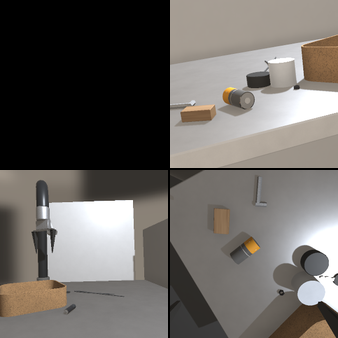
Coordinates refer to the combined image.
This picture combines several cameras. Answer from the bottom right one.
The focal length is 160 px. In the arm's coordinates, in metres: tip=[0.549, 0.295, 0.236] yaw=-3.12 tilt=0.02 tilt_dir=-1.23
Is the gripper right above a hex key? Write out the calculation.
Hex key: pixel (258, 193)
Spot straight below the gripper: (249, 252)
Offset right in the picture ≈ 0.015 m
Offset up in the picture ≈ 0.098 m
Picture right, in the arm's axes = (cos(yaw), sin(yaw)) = (cos(-3.12), sin(-3.12)) = (-1.000, -0.022)
Picture up, in the arm's axes = (-sin(yaw), cos(yaw)) = (0.022, -1.000)
Move = offset right · picture right + offset up · picture up = 0.015 · (-1.000, -0.022) + 0.098 · (0.022, -1.000) = (-0.013, -0.098) m
Goal = tip + move = (0.549, 0.295) + (-0.013, -0.098) = (0.536, 0.197) m
Distance to move = √((-0.013)² + (-0.098)²) = 0.099 m
Lined up (within 0.02 m)? 0.099 ≥ 0.02, so no
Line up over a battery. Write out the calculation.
Battery: pixel (245, 250)
Spot straight below the gripper: (249, 252)
Offset right in the picture ≈ -0.008 m
Offset up in the picture ≈ 0.004 m
Picture right, in the arm's axes = (cos(yaw), sin(yaw)) = (cos(-3.12), sin(-3.12)) = (-1.000, -0.022)
Picture up, in the arm's axes = (-sin(yaw), cos(yaw)) = (0.022, -1.000)
Move = offset right · picture right + offset up · picture up = -0.008 · (-1.000, -0.022) + 0.004 · (0.022, -1.000) = (0.008, -0.004) m
Goal = tip + move = (0.549, 0.295) + (0.008, -0.004) = (0.557, 0.291) m
Distance to move = √(0.008² + (-0.004)²) = 0.009 m
Lined up before the move (within 0.02 m)? 0.009 < 0.02, so yes
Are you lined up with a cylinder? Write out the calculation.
Cylinder: pixel (308, 288)
Spot straight below the gripper: (249, 252)
Offset right in the picture ≈ 0.100 m
Offset up in the picture ≈ -0.057 m
Picture right, in the arm's axes = (cos(yaw), sin(yaw)) = (cos(-3.12), sin(-3.12)) = (-1.000, -0.022)
Picture up, in the arm's axes = (-sin(yaw), cos(yaw)) = (0.022, -1.000)
Move = offset right · picture right + offset up · picture up = 0.100 · (-1.000, -0.022) + (-0.057) · (0.022, -1.000) = (-0.101, 0.055) m
Goal = tip + move = (0.549, 0.295) + (-0.101, 0.055) = (0.448, 0.350) m
Distance to move = √((-0.101)² + 0.055²) = 0.115 m
Lined up (within 0.02 m)? 0.115 ≥ 0.02, so no
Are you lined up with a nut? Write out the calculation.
Nut: pixel (282, 293)
Spot straight below the gripper: (249, 252)
Offset right in the picture ≈ 0.066 m
Offset up in the picture ≈ -0.090 m
Picture right, in the arm's axes = (cos(yaw), sin(yaw)) = (cos(-3.12), sin(-3.12)) = (-1.000, -0.022)
Picture up, in the arm's axes = (-sin(yaw), cos(yaw)) = (0.022, -1.000)
Move = offset right · picture right + offset up · picture up = 0.066 · (-1.000, -0.022) + (-0.090) · (0.022, -1.000) = (-0.068, 0.089) m
Goal = tip + move = (0.549, 0.295) + (-0.068, 0.089) = (0.481, 0.384) m
Distance to move = √((-0.068)² + 0.089²) = 0.112 m
Lined up (within 0.02 m)? 0.112 ≥ 0.02, so no
